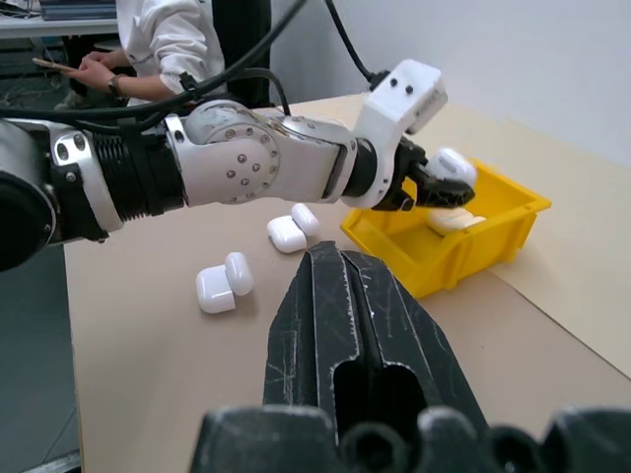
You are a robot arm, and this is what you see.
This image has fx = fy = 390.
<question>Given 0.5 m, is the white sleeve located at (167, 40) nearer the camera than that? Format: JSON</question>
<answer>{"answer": false}</answer>
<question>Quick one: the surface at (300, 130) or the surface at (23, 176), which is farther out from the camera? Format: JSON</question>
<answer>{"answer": "surface at (300, 130)"}</answer>
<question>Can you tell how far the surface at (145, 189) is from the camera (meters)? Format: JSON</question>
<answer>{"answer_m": 0.234}</answer>
